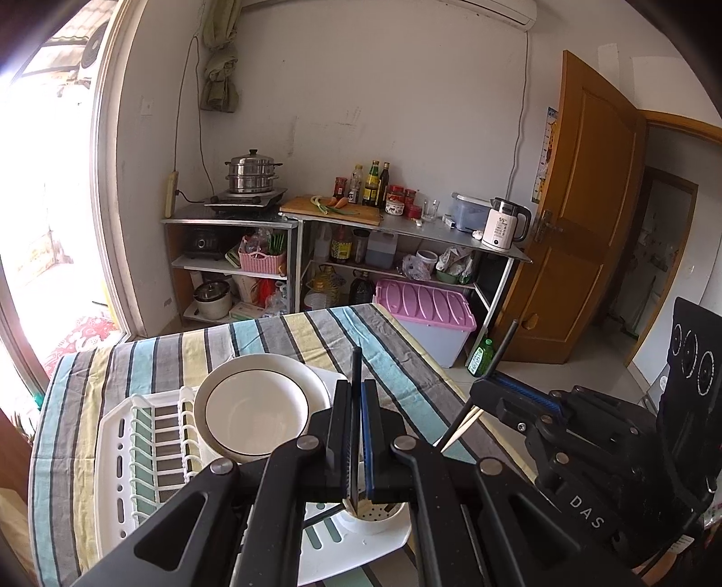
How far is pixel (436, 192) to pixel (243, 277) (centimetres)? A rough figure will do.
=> They're about 122 cm apart.
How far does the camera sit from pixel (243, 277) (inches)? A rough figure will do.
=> Somewhere near 60 in.
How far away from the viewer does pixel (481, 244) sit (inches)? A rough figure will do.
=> Maybe 46 in.
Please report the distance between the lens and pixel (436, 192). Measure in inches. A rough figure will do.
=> About 56 in from the camera.
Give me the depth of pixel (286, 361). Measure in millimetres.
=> Roughly 334 mm.
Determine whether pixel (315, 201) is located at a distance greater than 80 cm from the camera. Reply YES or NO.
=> YES
